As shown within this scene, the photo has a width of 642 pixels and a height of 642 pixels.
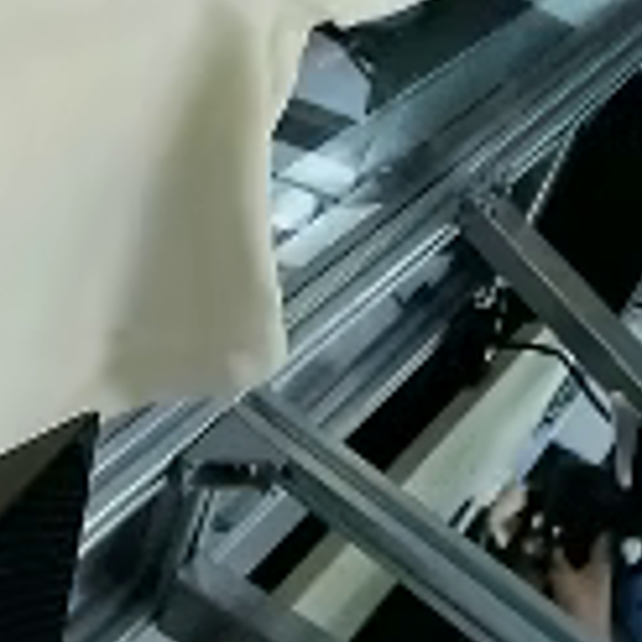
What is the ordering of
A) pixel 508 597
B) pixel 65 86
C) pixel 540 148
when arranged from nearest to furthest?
1. pixel 65 86
2. pixel 508 597
3. pixel 540 148

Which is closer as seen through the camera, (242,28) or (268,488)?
(242,28)

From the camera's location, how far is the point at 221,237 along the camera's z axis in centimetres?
34.6

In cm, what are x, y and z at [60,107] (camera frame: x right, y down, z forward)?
(-5.8, -4.7, 27.7)

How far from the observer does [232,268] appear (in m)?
0.351

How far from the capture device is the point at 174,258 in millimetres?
352

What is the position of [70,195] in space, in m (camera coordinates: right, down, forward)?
(-0.060, -0.030, 0.303)

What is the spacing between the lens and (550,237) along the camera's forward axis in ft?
2.448

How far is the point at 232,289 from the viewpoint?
1.163 feet

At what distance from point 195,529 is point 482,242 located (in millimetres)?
189

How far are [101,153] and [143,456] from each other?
164 mm

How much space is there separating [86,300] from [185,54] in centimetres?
7.6

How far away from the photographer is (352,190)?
48.9cm

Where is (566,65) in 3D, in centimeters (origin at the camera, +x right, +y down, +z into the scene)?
(13.1, -13.7, 66.3)

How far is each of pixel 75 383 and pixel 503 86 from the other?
0.295 meters

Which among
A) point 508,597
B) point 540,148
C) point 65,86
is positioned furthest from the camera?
point 540,148

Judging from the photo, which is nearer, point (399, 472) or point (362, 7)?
point (362, 7)

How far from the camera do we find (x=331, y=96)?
0.431 meters

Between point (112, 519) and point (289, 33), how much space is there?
0.630ft

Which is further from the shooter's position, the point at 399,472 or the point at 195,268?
the point at 399,472

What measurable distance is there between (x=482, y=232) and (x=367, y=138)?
0.125 meters

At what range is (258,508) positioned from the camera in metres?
0.572

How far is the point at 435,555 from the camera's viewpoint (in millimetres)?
438
